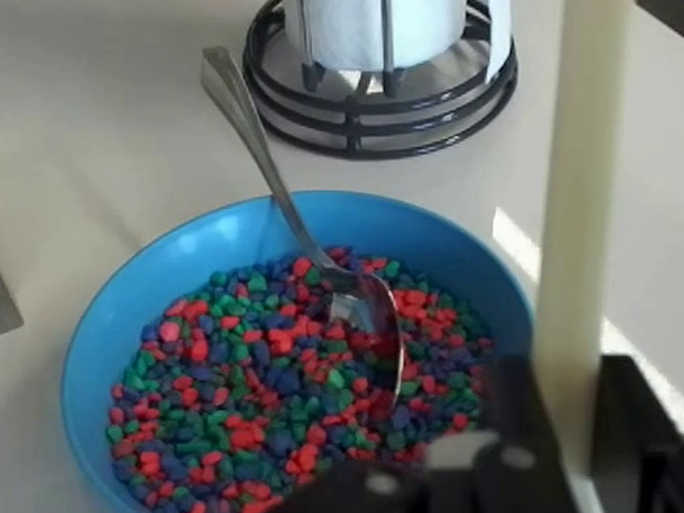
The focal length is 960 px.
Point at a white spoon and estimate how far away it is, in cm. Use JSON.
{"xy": [590, 119], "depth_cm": 14.8}
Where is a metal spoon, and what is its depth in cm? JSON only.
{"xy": [256, 136], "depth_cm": 41.6}
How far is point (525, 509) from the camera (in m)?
0.114
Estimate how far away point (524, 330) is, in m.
0.362
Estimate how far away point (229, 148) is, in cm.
54.1
